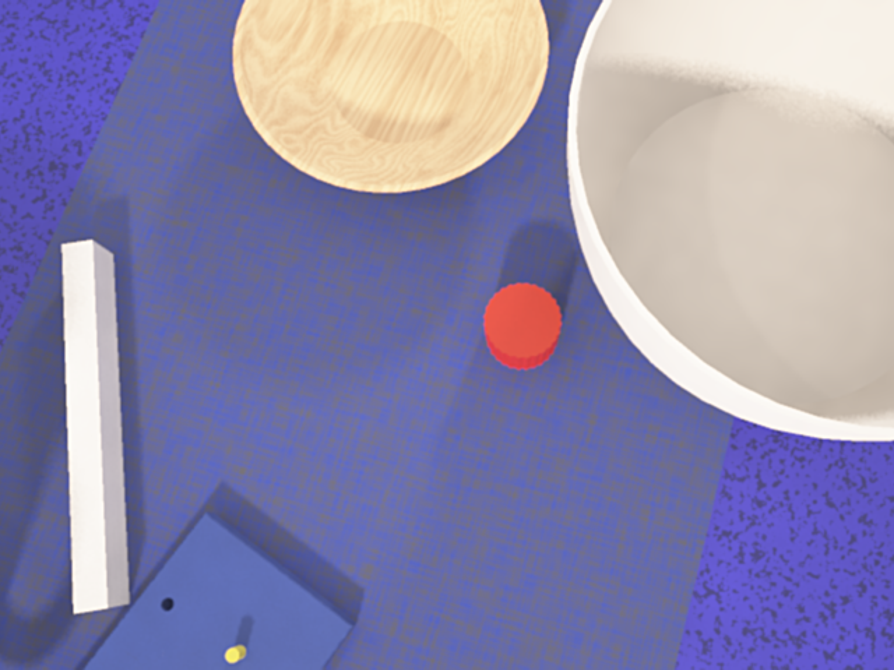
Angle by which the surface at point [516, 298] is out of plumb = 90 degrees
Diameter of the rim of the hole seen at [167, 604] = 0.5 cm
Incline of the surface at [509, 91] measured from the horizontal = 41 degrees
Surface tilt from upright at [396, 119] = 90 degrees
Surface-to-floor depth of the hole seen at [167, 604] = 0.6 cm
